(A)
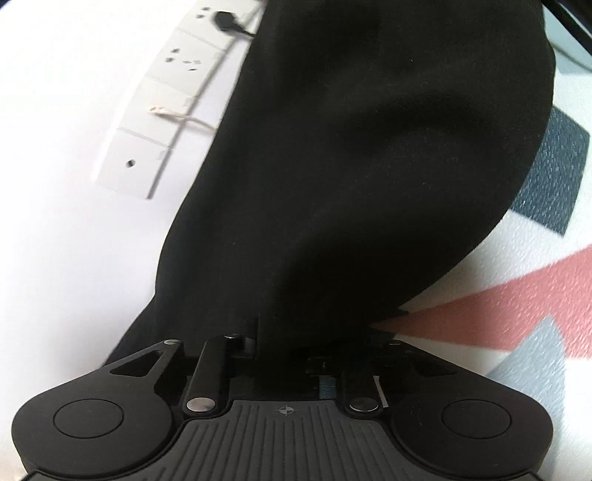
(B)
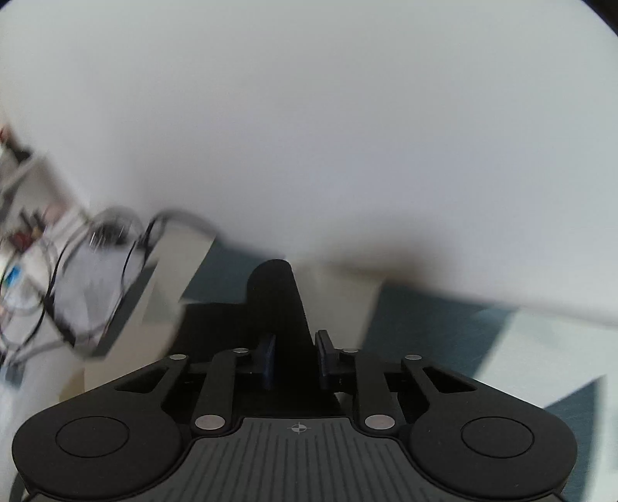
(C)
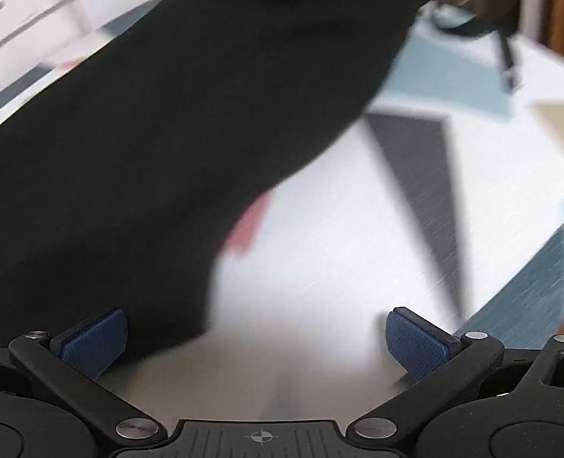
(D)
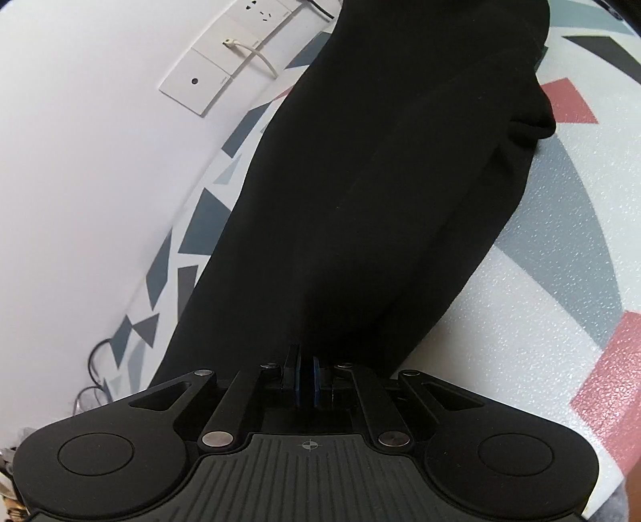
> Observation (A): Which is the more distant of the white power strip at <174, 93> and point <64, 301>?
point <64, 301>
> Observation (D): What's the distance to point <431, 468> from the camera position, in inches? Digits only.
1.7
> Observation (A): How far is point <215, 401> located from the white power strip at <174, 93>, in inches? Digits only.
12.0
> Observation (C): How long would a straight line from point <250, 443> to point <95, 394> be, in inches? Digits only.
1.2
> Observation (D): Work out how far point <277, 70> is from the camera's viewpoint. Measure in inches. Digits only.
12.8
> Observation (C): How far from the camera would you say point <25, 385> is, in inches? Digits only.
2.8
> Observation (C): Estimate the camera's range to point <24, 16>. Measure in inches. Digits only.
16.1
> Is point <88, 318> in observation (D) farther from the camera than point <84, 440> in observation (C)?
Yes.
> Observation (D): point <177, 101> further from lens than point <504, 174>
Yes.
